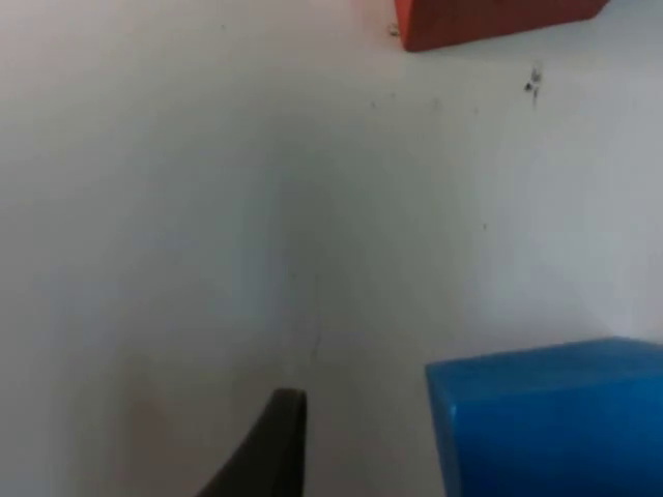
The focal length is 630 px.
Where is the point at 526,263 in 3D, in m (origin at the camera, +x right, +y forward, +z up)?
(0.052, 0.168, 0.001)

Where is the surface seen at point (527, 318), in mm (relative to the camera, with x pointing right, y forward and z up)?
(52, 167, -14)

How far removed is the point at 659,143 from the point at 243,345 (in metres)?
0.123

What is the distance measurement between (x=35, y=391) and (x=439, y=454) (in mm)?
111

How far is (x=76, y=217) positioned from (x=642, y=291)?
15.4 centimetres

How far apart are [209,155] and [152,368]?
0.200ft

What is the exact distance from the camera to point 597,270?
0.546ft

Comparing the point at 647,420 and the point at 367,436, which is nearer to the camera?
the point at 647,420

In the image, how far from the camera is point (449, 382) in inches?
5.37

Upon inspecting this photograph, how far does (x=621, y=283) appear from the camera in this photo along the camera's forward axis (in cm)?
16.6

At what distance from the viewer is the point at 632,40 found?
17.0 cm

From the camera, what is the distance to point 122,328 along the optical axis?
17.5cm

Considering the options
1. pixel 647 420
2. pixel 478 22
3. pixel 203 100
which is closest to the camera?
pixel 647 420

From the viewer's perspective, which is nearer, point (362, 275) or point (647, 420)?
point (647, 420)

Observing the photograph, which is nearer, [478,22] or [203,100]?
[478,22]

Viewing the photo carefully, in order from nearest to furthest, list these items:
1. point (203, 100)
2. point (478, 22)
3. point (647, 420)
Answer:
point (647, 420)
point (478, 22)
point (203, 100)

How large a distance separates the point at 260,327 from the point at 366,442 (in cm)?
4.2

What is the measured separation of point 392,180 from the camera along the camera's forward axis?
17.2cm

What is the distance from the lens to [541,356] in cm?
15.2

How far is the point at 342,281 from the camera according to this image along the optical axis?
0.171m

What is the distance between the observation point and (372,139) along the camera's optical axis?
173 mm

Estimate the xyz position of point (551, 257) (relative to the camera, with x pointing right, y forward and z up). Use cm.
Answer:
(5.8, 16.8, 0.2)

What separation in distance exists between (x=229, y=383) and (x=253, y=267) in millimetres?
32
